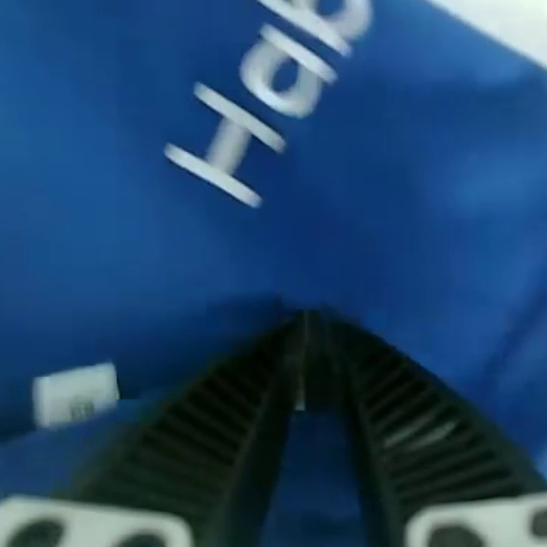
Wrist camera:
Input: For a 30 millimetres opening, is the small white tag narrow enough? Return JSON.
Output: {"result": true}
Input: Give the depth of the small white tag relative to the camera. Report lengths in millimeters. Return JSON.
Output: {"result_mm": 139}
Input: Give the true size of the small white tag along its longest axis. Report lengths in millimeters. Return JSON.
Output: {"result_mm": 19}
